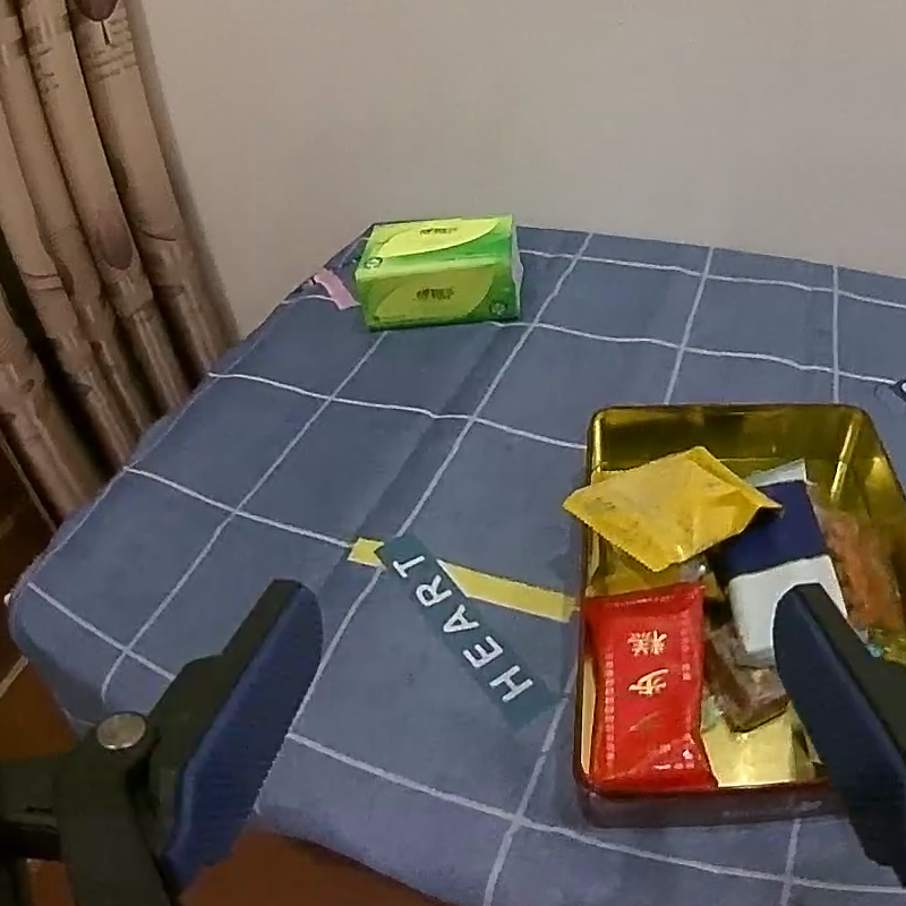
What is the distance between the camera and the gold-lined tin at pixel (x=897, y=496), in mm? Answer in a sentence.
The distance between the lens and the gold-lined tin at pixel (x=897, y=496) is 347mm.
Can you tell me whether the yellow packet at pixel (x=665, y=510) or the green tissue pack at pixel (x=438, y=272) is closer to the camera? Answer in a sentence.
Of the yellow packet at pixel (x=665, y=510) and the green tissue pack at pixel (x=438, y=272), nearest the camera position is the yellow packet.
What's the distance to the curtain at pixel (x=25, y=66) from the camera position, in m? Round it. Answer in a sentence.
Relative to the camera, the curtain at pixel (x=25, y=66) sits at a depth of 0.60m.
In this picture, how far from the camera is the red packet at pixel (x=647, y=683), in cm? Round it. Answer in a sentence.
The range from the camera to the red packet at pixel (x=647, y=683) is 30cm.
